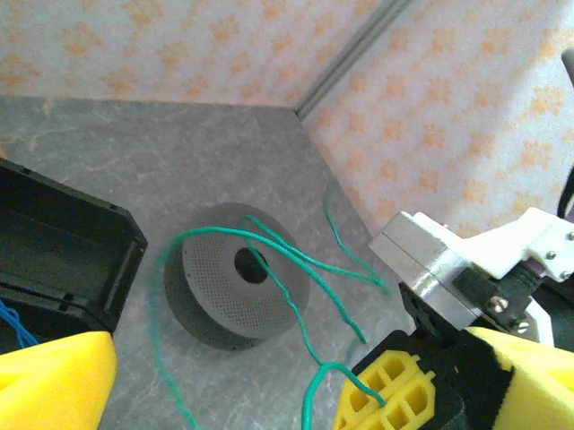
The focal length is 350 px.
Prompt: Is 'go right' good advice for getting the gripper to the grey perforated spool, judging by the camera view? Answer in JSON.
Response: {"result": "no"}

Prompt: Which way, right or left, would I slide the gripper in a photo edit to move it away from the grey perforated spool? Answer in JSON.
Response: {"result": "right"}

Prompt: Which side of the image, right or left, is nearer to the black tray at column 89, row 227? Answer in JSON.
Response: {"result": "left"}

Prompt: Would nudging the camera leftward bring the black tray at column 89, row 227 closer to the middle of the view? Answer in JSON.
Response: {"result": "yes"}

